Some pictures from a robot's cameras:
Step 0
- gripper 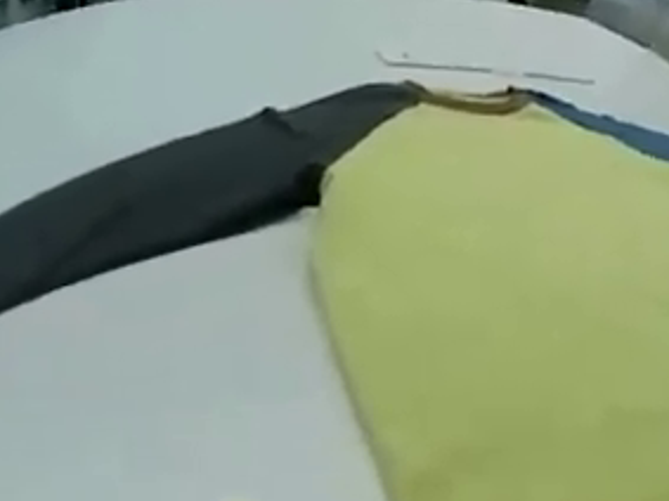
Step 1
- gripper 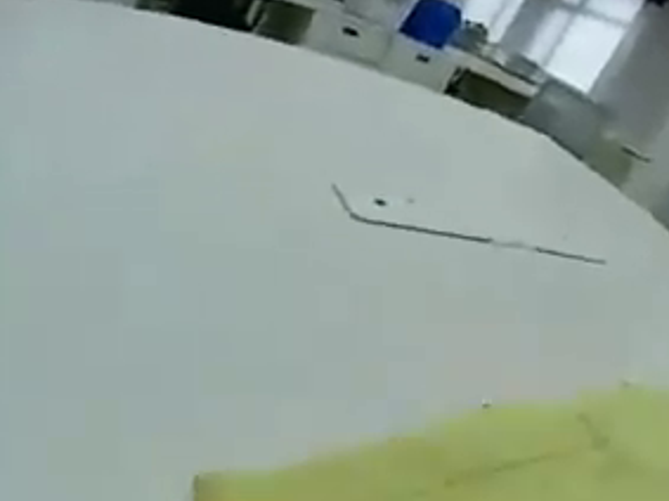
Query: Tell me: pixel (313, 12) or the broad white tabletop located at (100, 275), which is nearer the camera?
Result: broad white tabletop located at (100, 275)
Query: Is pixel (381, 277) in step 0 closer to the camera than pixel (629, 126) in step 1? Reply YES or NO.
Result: YES
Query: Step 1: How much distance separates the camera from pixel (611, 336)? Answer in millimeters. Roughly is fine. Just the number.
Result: 327
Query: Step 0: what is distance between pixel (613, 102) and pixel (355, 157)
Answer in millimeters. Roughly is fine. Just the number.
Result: 391
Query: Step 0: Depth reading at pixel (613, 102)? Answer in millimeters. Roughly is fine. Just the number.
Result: 530
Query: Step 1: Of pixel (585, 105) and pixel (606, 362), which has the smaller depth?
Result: pixel (606, 362)
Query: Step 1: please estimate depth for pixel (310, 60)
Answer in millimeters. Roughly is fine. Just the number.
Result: 776
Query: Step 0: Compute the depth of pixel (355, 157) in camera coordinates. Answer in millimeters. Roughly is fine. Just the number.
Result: 339
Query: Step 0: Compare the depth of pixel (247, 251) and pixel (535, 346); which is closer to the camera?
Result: pixel (535, 346)
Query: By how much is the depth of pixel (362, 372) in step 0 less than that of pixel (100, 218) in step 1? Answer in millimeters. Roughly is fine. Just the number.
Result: 50
